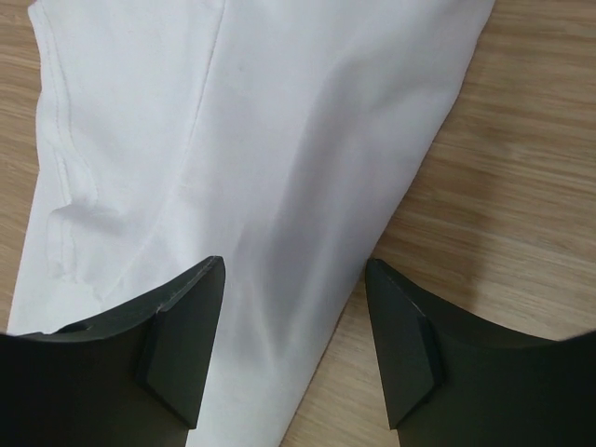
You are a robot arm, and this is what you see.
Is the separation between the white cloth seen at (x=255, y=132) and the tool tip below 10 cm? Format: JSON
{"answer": true}
